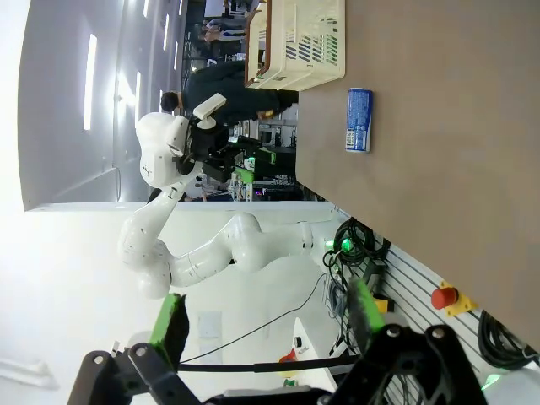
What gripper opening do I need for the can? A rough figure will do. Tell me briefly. The can: about 54 millimeters.
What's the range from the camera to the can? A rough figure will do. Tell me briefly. Somewhere near 595 millimeters.
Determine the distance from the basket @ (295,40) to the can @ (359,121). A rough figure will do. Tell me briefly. Best guess: 265 millimeters.
